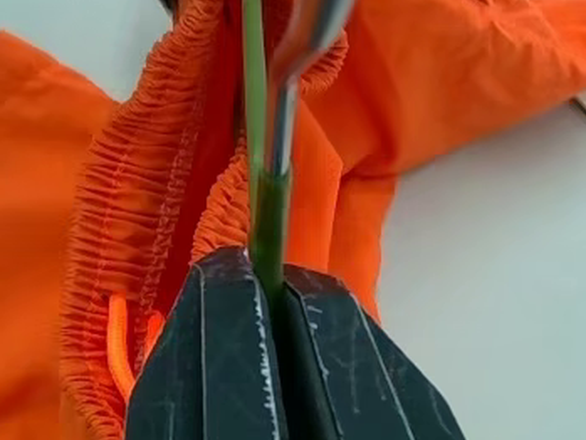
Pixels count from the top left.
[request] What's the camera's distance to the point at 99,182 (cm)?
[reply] 13.4cm
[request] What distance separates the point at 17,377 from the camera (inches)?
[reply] 8.2in
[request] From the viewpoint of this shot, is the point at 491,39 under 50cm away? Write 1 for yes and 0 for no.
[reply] 1
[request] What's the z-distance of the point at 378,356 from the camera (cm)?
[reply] 6.9cm
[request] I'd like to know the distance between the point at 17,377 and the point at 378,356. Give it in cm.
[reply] 17.6cm
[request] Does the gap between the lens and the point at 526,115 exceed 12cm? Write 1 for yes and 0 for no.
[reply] 1
